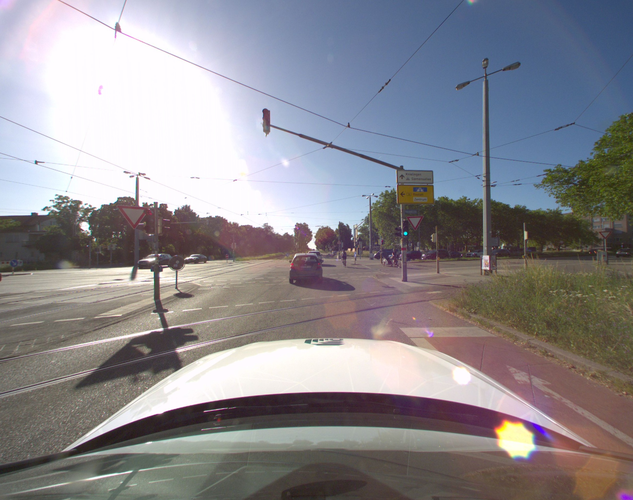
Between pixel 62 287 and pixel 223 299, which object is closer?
pixel 223 299

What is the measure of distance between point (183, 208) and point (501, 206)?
10012 cm

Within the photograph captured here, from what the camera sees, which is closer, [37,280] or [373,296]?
[373,296]

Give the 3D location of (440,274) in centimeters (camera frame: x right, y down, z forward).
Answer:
(801, 171, 1581)

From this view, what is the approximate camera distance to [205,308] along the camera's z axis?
7.00m

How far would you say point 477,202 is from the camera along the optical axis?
72.5m

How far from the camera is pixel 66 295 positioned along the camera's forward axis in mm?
9756

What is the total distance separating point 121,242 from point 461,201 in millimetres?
82901

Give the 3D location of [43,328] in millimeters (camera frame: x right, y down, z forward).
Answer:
(-6004, 1700, 5126)

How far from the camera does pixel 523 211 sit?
7237cm

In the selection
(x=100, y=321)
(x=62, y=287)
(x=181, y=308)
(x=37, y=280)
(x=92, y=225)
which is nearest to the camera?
(x=100, y=321)

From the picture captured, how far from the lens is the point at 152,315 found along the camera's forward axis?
632cm

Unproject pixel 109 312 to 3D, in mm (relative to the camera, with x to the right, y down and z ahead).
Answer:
(-5753, 1722, 6439)

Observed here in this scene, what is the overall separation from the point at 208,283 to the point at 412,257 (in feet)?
101

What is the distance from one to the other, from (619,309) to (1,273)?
2347 cm

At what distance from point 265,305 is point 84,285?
12.5 metres

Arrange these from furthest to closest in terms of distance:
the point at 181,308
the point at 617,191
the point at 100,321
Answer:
the point at 617,191 > the point at 181,308 > the point at 100,321

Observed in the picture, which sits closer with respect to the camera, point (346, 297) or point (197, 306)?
point (197, 306)

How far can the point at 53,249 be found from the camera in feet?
114

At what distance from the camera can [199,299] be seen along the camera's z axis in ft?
27.5

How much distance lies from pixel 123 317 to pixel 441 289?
423 inches

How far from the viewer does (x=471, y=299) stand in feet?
19.4

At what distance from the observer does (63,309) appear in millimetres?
7137
